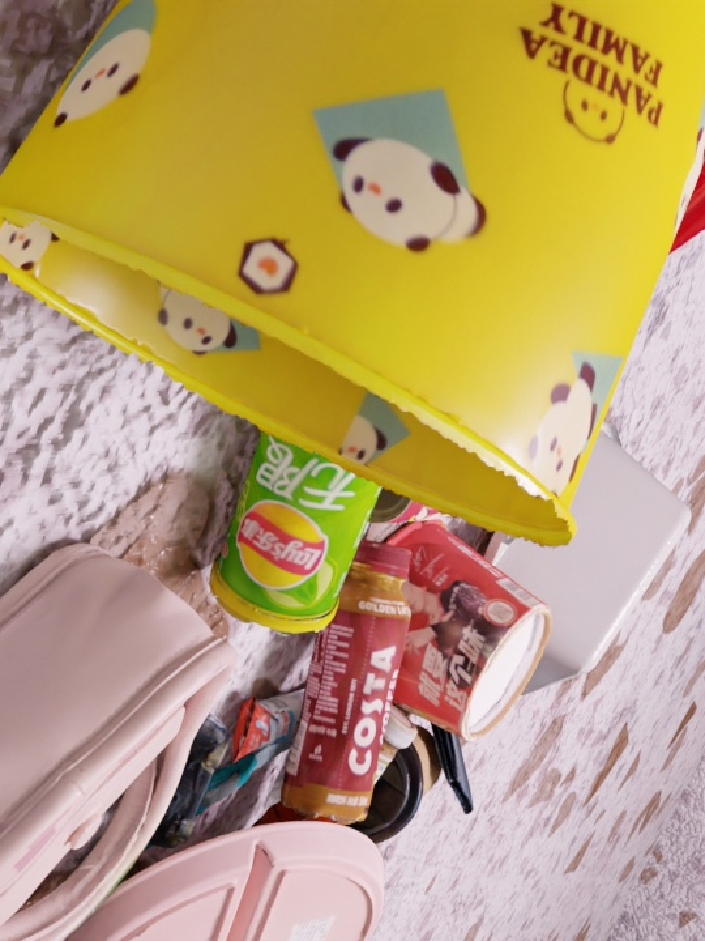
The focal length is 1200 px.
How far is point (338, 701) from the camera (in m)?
0.737
